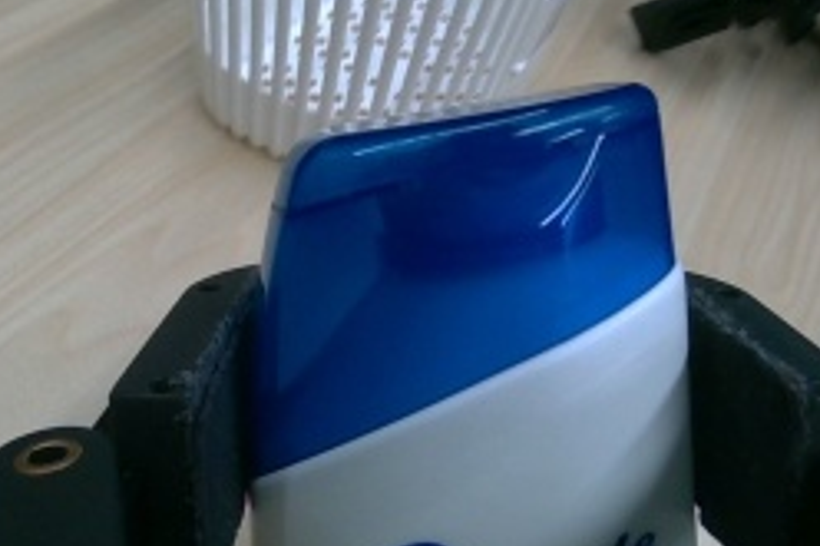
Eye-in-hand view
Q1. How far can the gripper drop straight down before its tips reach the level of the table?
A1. 3.8 inches

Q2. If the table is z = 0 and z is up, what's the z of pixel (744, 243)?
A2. 0.0 inches

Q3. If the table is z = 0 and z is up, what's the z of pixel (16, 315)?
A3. 0.0 inches

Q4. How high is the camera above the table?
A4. 7.4 inches

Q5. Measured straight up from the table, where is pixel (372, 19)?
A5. 2.8 inches

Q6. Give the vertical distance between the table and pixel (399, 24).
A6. 2.7 inches

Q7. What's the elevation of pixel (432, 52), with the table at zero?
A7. 2.4 inches

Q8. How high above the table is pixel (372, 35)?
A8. 2.5 inches

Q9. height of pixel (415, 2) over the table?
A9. 3.0 inches

